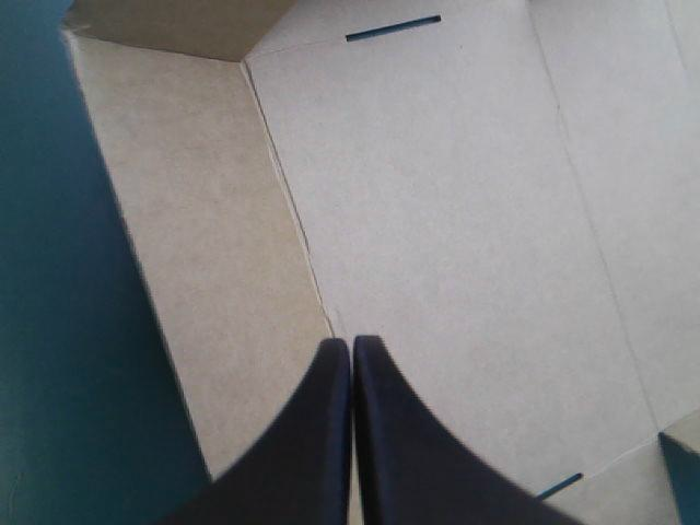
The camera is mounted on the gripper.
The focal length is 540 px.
Operator: How far off is the teal-green cover at pixel <98, 445> from the hand's fingertips?
Robot: 181 millimetres from the fingertips.
